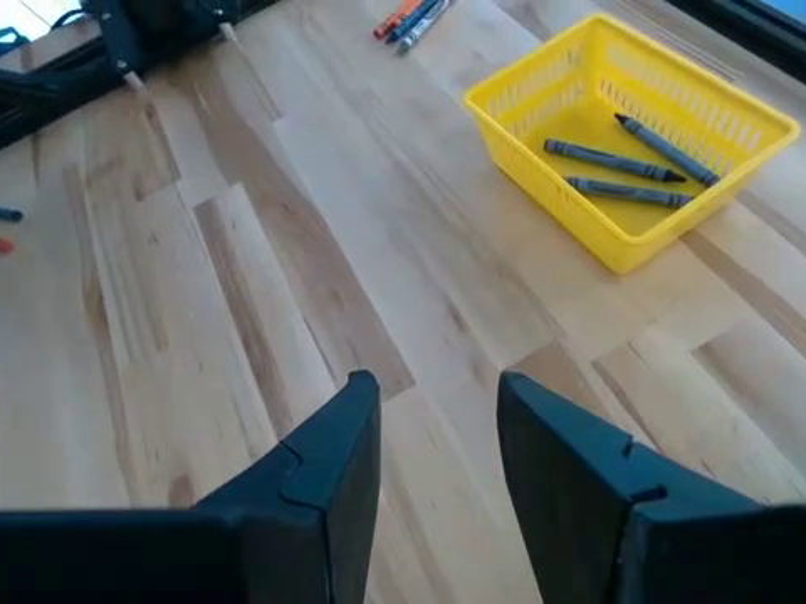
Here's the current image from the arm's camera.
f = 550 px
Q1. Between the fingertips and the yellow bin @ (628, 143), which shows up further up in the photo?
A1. The yellow bin @ (628, 143).

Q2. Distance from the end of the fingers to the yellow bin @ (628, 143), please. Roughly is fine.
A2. 32 centimetres.

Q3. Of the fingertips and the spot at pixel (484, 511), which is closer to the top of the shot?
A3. The fingertips.

